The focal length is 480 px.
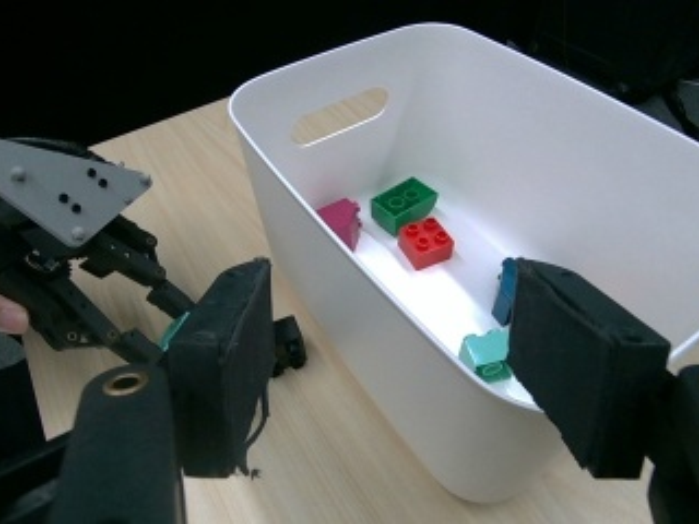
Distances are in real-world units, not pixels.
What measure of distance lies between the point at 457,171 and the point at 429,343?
251 mm

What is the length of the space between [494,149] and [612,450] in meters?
0.304

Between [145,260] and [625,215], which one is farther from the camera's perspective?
[145,260]

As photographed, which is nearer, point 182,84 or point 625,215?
point 625,215

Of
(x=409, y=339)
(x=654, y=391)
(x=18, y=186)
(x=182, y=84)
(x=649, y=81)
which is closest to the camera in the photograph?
(x=654, y=391)

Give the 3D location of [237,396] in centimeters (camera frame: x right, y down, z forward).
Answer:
(-1.8, 2.1, 7.4)

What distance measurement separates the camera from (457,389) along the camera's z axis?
17.0cm

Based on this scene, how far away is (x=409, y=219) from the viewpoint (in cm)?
38.9

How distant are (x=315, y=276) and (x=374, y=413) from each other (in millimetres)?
102

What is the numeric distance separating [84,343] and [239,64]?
2.516 ft

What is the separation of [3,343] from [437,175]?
1125 mm

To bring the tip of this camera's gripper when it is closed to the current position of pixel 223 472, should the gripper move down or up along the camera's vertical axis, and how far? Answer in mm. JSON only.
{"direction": "down", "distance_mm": 27}

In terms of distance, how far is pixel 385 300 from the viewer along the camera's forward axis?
185mm

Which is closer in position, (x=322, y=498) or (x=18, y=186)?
(x=18, y=186)

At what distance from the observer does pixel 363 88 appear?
34.1 centimetres

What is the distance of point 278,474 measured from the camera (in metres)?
0.280

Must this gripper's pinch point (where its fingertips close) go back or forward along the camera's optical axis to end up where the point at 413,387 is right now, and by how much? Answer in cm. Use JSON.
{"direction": "forward", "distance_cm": 9.8}

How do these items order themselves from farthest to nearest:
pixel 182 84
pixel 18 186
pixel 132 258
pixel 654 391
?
pixel 182 84
pixel 132 258
pixel 18 186
pixel 654 391

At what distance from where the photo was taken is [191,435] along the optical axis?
0.234ft

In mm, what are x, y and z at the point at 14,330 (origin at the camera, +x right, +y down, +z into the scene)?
(-183, 38, 259)

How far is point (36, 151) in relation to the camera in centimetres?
22.0

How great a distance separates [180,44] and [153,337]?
663 millimetres

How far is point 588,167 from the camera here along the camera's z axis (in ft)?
0.960

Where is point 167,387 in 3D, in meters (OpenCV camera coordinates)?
(-0.025, 0.017, 0.065)

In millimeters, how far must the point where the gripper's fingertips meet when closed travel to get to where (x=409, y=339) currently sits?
76

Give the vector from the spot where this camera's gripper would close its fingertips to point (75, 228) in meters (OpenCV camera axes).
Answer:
(-0.139, -0.022, 0.112)

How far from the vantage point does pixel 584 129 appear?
0.931 ft
